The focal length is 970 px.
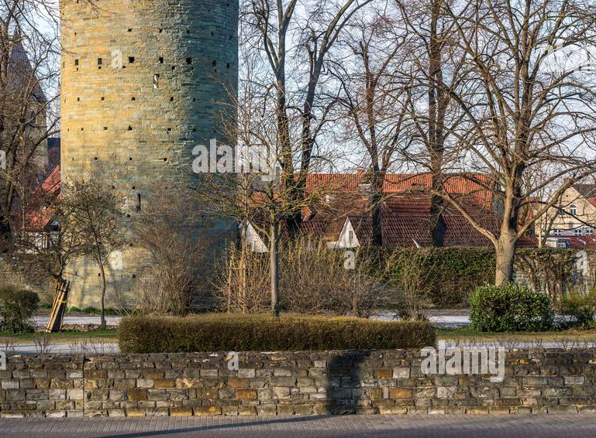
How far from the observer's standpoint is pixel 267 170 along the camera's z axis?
61.9ft

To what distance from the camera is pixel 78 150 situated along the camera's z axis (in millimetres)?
29917

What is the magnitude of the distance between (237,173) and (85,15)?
472 inches

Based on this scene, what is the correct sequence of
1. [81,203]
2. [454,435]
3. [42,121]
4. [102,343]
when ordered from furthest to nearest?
[42,121] → [81,203] → [102,343] → [454,435]

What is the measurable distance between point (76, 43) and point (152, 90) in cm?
275

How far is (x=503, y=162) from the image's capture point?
27.8 meters

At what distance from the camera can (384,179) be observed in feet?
99.1

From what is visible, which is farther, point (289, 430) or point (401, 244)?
point (401, 244)

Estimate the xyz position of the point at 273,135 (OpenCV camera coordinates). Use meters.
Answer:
(-0.51, -1.74, 20.05)

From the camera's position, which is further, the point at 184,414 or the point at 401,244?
the point at 401,244

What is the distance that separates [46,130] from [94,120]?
552 inches

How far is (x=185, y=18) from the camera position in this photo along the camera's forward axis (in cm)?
2939

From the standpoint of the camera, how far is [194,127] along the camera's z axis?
29.6 metres

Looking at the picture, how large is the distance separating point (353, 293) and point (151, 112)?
11213 millimetres

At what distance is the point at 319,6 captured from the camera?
3815 cm

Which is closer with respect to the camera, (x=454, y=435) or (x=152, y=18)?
(x=454, y=435)

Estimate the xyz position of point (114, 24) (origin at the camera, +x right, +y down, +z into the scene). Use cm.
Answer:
(-560, -595, 2925)

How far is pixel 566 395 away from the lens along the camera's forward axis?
553 inches

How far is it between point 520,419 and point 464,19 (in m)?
16.9

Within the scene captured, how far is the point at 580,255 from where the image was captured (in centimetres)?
3246

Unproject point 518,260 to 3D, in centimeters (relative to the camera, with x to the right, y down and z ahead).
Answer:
(727, 136, 3265)

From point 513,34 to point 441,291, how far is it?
9.69 meters

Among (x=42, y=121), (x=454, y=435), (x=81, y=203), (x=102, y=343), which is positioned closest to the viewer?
(x=454, y=435)
